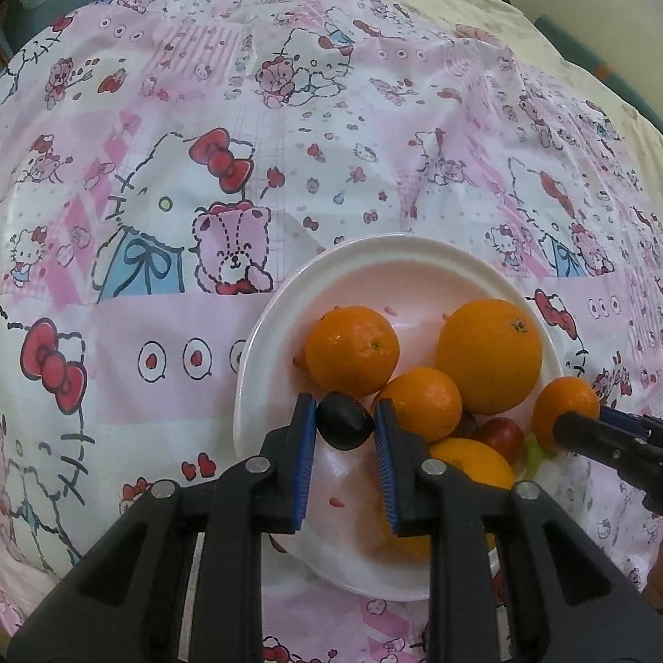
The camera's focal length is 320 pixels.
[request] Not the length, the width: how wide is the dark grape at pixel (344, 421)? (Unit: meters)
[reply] 0.023
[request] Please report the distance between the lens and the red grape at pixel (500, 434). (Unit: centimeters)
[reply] 15.0
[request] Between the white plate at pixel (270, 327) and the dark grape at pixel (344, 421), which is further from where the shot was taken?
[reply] white plate
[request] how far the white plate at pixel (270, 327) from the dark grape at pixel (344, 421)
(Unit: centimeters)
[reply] 5.4
